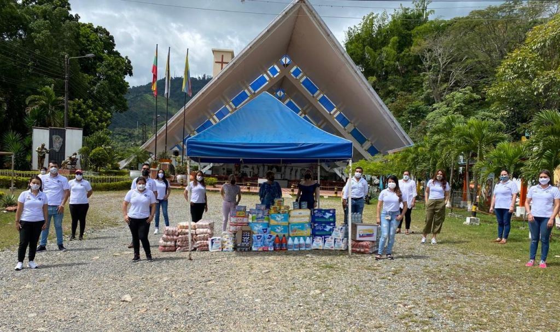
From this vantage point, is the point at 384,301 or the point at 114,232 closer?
the point at 384,301

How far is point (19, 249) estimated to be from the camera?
6238mm

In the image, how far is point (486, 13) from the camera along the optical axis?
34.8m

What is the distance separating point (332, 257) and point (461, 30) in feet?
123

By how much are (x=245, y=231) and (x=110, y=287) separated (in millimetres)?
2797

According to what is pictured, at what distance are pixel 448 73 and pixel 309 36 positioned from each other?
18.9m

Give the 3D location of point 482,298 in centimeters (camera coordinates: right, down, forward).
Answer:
(235, 154, 489)

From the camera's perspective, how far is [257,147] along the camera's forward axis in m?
7.48

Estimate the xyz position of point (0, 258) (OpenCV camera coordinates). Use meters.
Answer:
(-4.66, 1.54, 7.00)

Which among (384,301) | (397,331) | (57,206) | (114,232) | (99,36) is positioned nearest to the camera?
(397,331)

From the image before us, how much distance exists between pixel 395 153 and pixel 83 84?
2947 centimetres

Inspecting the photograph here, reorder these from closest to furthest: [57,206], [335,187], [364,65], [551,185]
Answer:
[551,185] < [57,206] < [335,187] < [364,65]

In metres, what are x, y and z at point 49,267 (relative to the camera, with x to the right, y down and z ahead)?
(-3.53, 1.54, 6.42)

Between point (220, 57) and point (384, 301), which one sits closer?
point (384, 301)

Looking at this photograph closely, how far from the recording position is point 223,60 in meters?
51.1

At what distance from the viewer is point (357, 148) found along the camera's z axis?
3566cm

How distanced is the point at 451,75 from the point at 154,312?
40666 millimetres

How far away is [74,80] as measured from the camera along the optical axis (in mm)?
38375

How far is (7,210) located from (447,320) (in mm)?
12569

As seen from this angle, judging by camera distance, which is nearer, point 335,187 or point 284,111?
point 284,111

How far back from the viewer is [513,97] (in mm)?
22141

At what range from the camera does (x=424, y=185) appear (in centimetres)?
2406

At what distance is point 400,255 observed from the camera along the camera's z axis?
7406 millimetres
